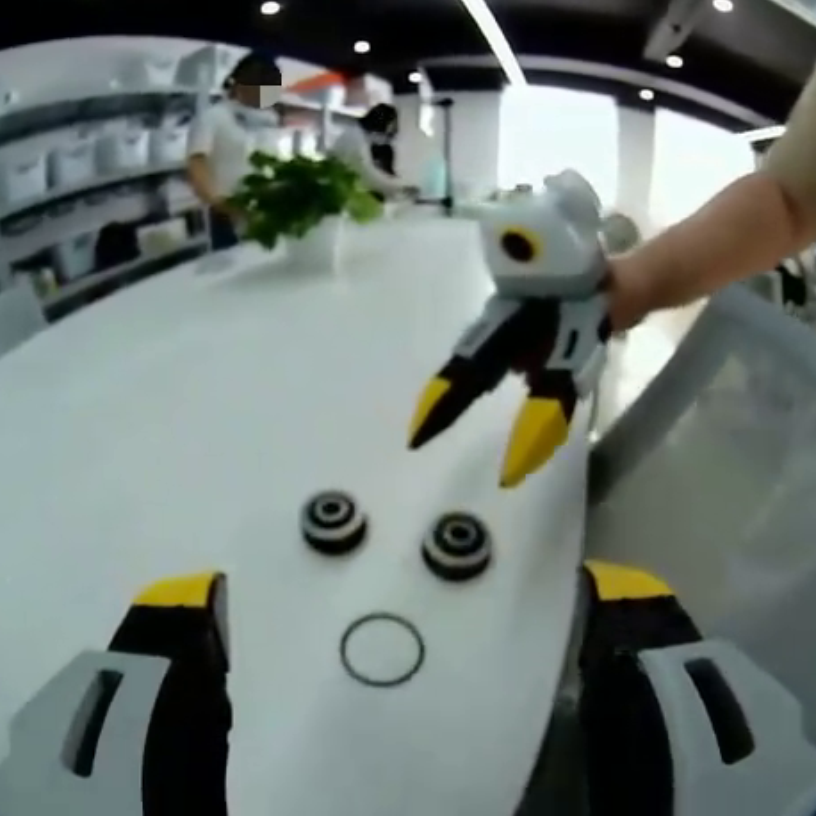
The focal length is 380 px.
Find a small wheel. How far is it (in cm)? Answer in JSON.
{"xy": [334, 522], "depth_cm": 22.2}
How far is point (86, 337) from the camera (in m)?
0.576
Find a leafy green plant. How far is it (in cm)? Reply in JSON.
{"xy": [285, 196], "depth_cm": 71.3}
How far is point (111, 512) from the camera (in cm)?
23.8
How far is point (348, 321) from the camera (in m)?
0.551
